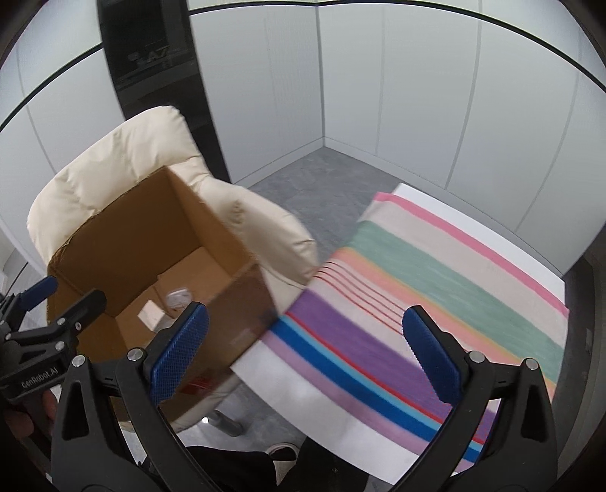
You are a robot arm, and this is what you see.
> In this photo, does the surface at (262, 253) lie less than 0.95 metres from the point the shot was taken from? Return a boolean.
true
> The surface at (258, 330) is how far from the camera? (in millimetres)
310 millimetres
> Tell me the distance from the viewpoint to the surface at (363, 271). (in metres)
0.39 metres
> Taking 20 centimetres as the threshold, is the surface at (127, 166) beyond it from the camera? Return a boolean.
true
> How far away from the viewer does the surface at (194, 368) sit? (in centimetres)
23 centimetres
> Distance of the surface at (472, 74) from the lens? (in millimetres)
601 millimetres
